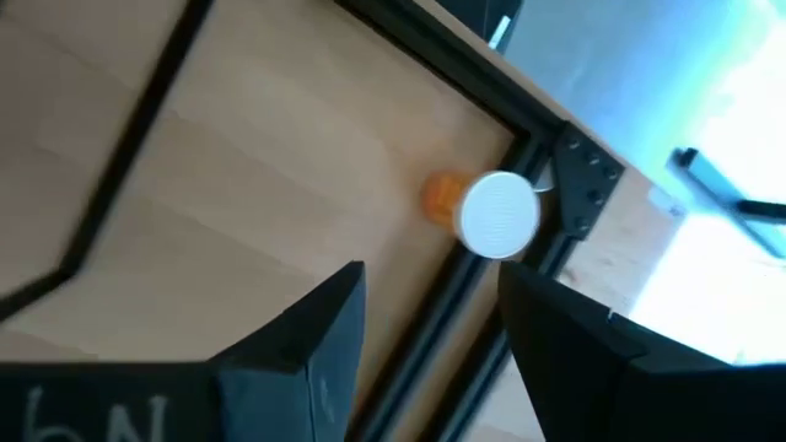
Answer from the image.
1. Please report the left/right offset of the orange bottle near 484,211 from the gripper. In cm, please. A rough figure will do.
4 centimeters to the right or so.
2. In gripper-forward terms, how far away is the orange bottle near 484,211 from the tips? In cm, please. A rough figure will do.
9 centimeters ahead.
